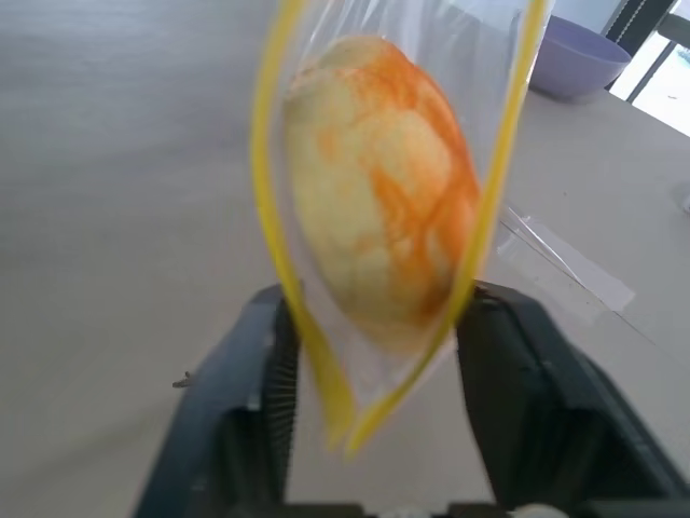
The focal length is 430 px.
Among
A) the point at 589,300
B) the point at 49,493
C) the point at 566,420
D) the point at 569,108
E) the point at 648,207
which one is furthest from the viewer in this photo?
the point at 569,108

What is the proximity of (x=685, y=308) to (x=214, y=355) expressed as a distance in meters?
0.297

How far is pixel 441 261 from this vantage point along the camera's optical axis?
2.98 inches

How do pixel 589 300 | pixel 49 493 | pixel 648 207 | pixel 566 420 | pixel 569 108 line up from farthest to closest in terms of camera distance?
pixel 569 108
pixel 648 207
pixel 589 300
pixel 49 493
pixel 566 420

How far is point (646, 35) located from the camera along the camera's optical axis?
0.751 meters

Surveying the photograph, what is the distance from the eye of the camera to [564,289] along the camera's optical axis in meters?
0.237

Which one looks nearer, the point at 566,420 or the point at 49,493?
the point at 566,420

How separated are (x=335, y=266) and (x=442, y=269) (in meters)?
0.019

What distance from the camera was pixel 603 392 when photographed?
6.3cm

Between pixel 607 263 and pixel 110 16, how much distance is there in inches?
15.46

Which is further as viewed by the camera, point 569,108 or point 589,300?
point 569,108

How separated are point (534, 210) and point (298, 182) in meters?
0.251

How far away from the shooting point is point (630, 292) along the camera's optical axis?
25.1 centimetres

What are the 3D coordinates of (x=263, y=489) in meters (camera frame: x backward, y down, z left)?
(-0.067, 0.036, 0.012)

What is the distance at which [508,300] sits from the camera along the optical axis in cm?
7.4

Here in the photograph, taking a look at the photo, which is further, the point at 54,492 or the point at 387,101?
the point at 54,492

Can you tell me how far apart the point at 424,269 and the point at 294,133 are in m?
0.035

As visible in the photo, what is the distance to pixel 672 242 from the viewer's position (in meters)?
0.310

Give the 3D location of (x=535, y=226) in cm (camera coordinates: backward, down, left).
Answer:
(-27.5, -2.2, -12.7)

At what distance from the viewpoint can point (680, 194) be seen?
14.92 inches

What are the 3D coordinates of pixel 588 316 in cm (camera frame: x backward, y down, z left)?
(-22.7, 3.1, -13.4)

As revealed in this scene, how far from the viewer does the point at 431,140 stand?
76 millimetres

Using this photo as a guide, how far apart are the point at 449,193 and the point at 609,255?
0.832 ft
